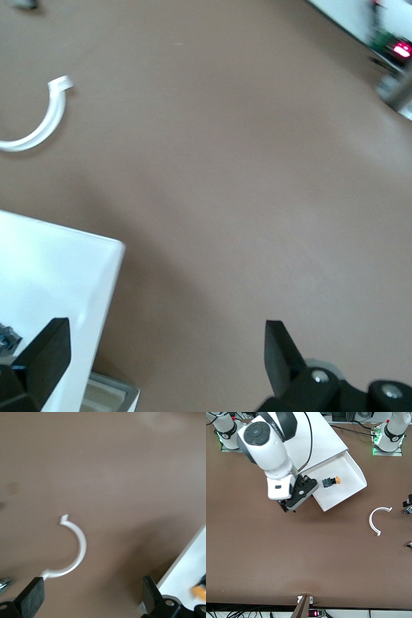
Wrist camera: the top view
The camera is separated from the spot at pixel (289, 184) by 0.504 m.
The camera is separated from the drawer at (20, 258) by 0.306 m.
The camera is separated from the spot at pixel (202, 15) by 0.556 m.
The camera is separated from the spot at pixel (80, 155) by 0.535 m.
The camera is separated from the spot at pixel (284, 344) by 0.125 m.
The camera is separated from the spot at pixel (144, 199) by 0.517 m.
